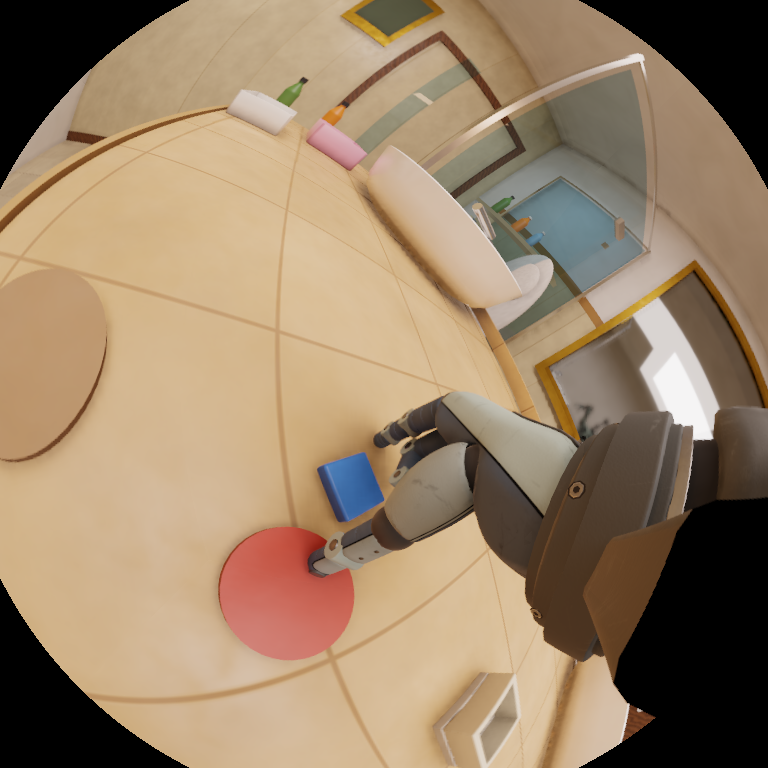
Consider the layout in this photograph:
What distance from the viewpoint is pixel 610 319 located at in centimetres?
121.0

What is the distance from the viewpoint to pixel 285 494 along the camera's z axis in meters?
0.115

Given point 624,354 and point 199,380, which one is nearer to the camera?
point 199,380

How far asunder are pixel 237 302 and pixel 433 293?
1.454 feet

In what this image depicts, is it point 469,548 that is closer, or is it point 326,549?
point 326,549

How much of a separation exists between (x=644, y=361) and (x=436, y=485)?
188.7 cm

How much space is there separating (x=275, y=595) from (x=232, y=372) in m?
0.114

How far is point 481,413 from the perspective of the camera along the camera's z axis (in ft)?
0.289

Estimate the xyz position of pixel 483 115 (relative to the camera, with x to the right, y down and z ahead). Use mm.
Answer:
(872, -2354, 1266)

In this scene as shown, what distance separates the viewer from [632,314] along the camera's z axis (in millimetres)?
1099

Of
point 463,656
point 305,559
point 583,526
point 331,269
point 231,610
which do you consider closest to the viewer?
point 583,526

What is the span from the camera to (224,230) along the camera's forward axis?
0.161 meters

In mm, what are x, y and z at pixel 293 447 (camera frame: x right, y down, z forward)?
(-49, 35, 133)

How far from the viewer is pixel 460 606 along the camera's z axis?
152 mm

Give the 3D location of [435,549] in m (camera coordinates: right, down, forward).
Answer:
(0.040, 0.128, 0.169)

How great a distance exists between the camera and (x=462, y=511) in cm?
7.2

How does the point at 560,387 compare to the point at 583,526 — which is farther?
the point at 560,387

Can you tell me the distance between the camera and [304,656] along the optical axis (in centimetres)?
6.7

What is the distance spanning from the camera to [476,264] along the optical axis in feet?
1.543

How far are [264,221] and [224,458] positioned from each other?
229mm

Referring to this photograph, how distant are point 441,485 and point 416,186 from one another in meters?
0.578

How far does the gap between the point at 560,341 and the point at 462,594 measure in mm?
1813

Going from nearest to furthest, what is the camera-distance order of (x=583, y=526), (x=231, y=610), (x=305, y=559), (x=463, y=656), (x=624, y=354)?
(x=583, y=526) < (x=231, y=610) < (x=305, y=559) < (x=463, y=656) < (x=624, y=354)
